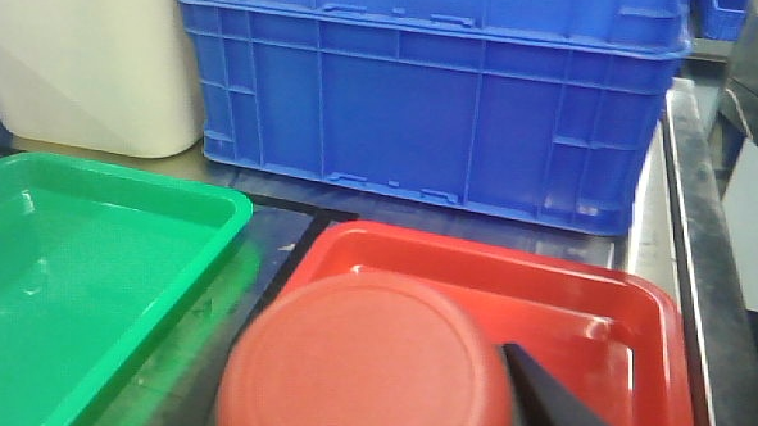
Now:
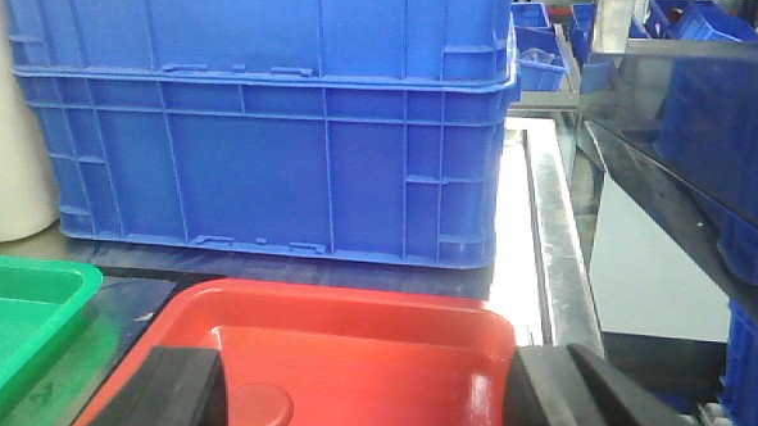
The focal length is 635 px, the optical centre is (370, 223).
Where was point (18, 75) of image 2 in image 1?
[180, 1]
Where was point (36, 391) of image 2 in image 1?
[198, 307]
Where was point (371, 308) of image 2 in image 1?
[510, 267]
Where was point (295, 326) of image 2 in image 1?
[431, 274]
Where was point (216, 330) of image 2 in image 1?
[356, 268]
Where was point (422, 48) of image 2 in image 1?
[597, 6]
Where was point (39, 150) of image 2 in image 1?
[189, 74]
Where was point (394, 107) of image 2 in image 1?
[555, 65]
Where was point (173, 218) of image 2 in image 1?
[312, 153]
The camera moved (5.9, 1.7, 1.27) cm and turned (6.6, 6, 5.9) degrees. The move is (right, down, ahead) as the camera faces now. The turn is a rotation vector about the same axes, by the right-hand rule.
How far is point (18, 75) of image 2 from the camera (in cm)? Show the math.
In image 1: (180, 1)
Lens distortion: small
With the camera's turn undone = (180, 1) rotated by (-6.6, -6, -5.9) degrees = (94, 97)
Shift in x = 94 − 18 = 76 px
Pixels from centre = 94 − 370 = -276 px
Depth = (focal length × move right − pixels from centre × move ahead) / shift = (635 × 5.9 − (-276) × 1.27) / 76 = (3746.5 − (-350.52)) / 76 = 4097.02 / 76 = 53.9 cm
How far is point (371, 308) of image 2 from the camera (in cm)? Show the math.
In image 1: (510, 267)
Lens distortion: small
With the camera's turn undone = (510, 267) rotated by (-6.6, -6, -5.9) degrees = (451, 329)
Shift in x = 451 − 371 = 80 px
Pixels from centre = 451 − 370 = 81 px
Depth = (focal length × move right − pixels from centre × move ahead) / shift = (635 × 5.9 − 81 × 1.27) / 80 = (3746.5 − 102.87) / 80 = 3643.63 / 80 = 45.5 cm
